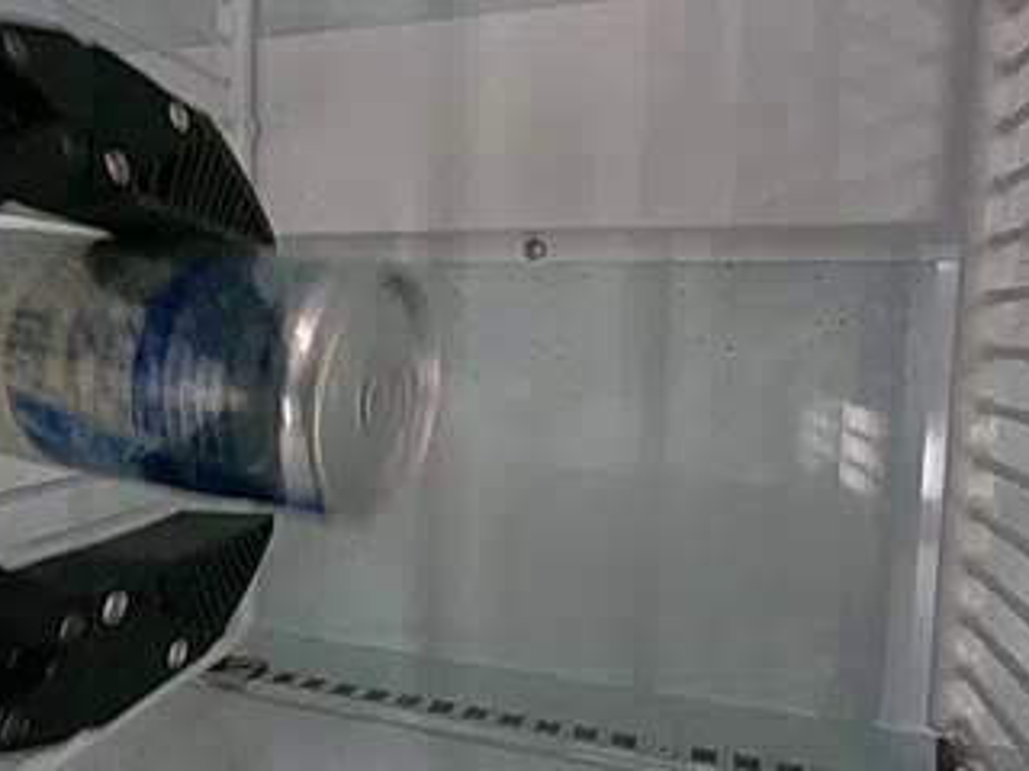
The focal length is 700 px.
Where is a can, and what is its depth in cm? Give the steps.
Location: (210, 367)
Endpoints: (157, 480), (194, 242)
Apparent size = sqrt((194 - 157)^2 + (480 - 242)^2) = 241 px
Physical size: about 4.9 cm
Depth = focal length * physical size / apparent size = 700 * 4.9 / 241 = 14.2 cm
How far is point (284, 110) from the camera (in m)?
0.298
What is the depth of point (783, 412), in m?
0.264
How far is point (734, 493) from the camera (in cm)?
27.3
